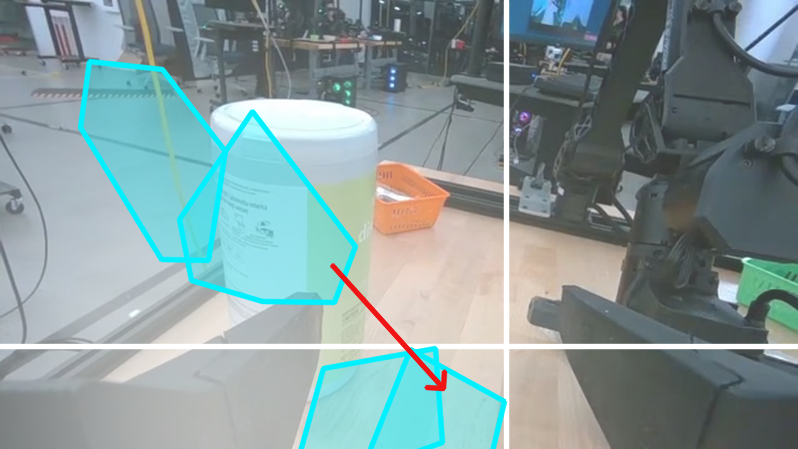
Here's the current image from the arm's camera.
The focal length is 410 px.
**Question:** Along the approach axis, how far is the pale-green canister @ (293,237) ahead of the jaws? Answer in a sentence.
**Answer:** The forward distance from the fingertips along the approach axis to the pale-green canister @ (293,237) is 13.3 cm.

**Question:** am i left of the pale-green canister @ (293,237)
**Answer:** No.

